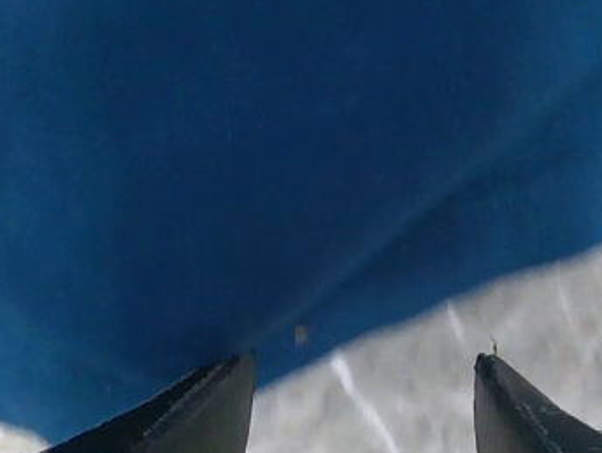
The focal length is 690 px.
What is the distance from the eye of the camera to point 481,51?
12.6 centimetres

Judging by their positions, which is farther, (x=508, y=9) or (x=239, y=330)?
(x=239, y=330)

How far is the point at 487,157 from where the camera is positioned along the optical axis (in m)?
0.139

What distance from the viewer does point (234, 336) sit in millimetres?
148

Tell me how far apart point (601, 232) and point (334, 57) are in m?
0.076

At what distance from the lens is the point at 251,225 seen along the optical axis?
0.136 m

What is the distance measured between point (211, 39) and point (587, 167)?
82 millimetres

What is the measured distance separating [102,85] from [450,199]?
0.070 meters

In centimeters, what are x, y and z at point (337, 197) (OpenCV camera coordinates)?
(0.8, -0.6, 13.6)

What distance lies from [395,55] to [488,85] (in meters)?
0.019

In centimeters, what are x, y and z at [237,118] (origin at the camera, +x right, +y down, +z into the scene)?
(-1.1, -1.9, 12.7)

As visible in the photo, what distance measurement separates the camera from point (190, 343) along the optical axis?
0.482 feet

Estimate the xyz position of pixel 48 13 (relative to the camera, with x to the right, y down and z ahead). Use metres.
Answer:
(-0.039, -0.033, 0.116)

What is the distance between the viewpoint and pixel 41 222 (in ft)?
0.428

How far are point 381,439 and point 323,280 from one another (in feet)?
0.195

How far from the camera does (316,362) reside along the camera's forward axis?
0.533 feet

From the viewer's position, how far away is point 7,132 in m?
0.123

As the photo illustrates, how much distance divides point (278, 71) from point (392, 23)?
0.071 ft

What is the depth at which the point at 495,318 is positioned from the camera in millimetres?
163

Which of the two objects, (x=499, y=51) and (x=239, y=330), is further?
(x=239, y=330)

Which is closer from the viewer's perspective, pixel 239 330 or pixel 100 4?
pixel 100 4
